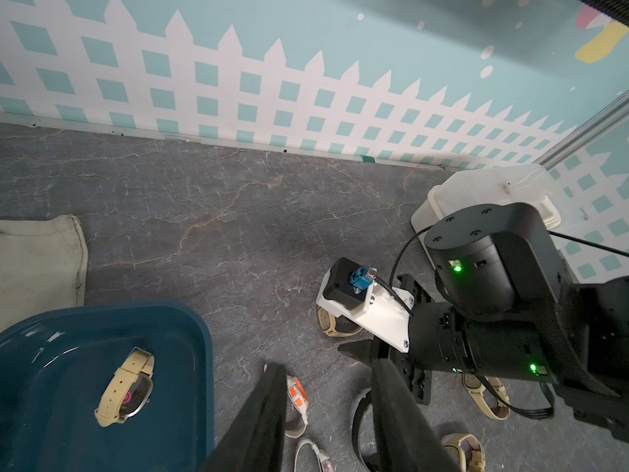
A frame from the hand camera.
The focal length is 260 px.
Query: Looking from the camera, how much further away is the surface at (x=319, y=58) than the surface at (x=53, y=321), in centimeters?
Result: 15.6
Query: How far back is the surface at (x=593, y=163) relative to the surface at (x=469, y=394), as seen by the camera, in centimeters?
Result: 25.1
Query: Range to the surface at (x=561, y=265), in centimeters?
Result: 16.1
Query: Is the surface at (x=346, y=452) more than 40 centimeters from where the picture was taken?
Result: no
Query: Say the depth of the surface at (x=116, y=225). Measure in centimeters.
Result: 33.4
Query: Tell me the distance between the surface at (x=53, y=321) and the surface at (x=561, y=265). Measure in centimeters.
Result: 37.8
